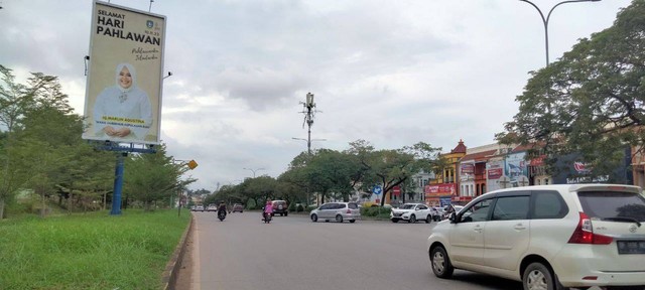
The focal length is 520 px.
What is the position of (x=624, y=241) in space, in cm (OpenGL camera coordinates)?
(387, -123, -670)

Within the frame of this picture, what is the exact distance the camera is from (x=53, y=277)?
700cm

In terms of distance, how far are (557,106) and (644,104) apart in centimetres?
321

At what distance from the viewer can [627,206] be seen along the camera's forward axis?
7.07 m

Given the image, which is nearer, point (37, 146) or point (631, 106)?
point (37, 146)

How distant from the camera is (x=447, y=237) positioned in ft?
30.9

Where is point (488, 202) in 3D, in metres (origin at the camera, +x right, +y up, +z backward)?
(2.74, -0.96, -8.63)

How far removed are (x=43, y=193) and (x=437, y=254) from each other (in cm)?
1703

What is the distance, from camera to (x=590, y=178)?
21.7 meters

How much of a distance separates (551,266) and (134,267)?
6.04 metres

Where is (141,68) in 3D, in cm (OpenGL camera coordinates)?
(-782, 329, -2259)

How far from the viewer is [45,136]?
20156 mm

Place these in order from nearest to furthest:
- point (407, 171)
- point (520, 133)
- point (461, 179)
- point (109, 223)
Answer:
1. point (109, 223)
2. point (520, 133)
3. point (407, 171)
4. point (461, 179)

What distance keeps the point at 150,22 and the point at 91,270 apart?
17159 mm

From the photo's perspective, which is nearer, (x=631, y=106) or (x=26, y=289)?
(x=26, y=289)

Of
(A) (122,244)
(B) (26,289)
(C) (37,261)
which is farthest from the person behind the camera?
(A) (122,244)

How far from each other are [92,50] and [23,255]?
1516cm

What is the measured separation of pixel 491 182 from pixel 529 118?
39431mm

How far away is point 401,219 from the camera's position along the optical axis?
39750 mm

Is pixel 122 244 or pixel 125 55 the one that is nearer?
pixel 122 244

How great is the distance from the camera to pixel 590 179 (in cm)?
2188

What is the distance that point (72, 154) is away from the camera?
19.0 meters

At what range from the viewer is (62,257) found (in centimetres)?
835
